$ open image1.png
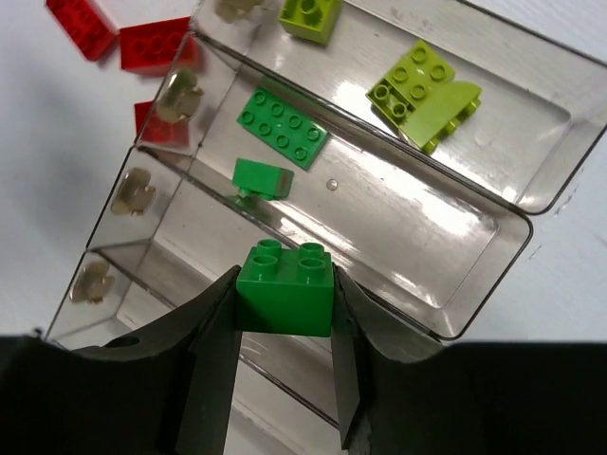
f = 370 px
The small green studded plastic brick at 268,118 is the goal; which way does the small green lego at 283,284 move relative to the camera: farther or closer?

Farther.

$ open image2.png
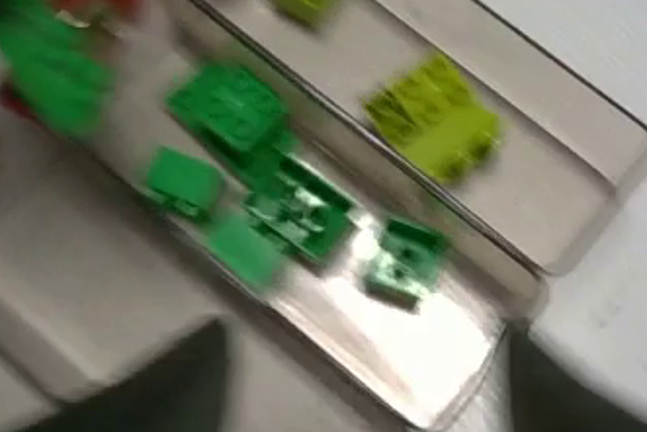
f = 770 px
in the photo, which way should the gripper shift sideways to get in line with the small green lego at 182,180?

Left.

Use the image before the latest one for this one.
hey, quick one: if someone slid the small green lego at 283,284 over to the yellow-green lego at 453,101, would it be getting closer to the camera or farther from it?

Farther.

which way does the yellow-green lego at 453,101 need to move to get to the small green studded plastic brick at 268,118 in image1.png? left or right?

Left.

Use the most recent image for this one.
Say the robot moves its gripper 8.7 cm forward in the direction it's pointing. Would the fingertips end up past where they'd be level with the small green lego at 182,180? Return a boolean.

False

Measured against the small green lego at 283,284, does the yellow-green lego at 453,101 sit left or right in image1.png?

Right.

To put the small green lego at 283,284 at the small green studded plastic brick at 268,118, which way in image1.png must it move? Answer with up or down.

Up.

